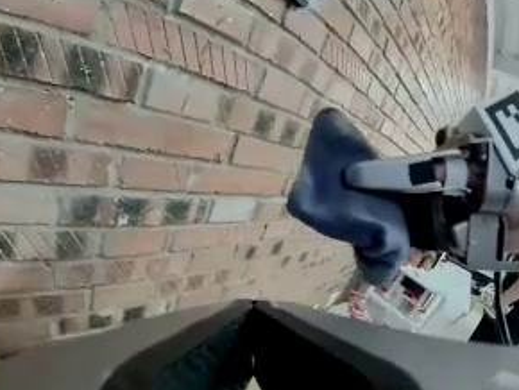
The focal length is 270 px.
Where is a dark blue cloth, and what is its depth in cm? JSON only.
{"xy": [367, 220], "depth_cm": 19.4}
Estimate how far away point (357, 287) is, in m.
1.548
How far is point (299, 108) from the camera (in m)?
0.515
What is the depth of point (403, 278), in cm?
137.9
